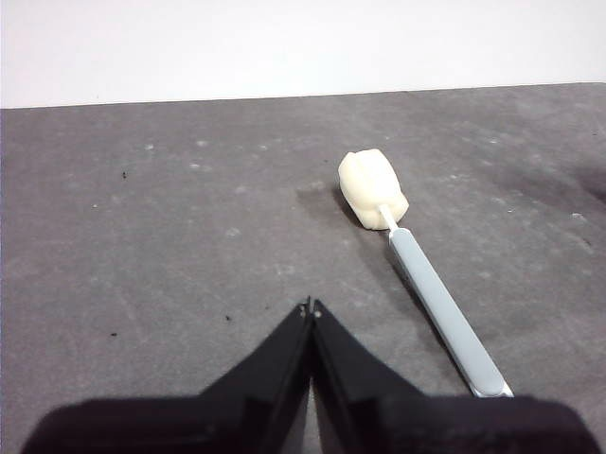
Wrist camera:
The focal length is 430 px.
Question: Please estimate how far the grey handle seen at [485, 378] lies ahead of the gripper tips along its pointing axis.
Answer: Around 9.3 centimetres to go.

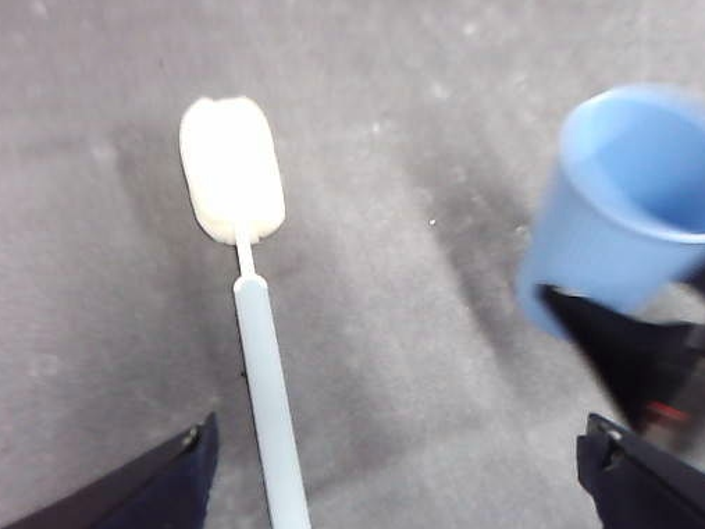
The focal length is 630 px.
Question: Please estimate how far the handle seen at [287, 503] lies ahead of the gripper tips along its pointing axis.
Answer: Around 15.0 centimetres to go.

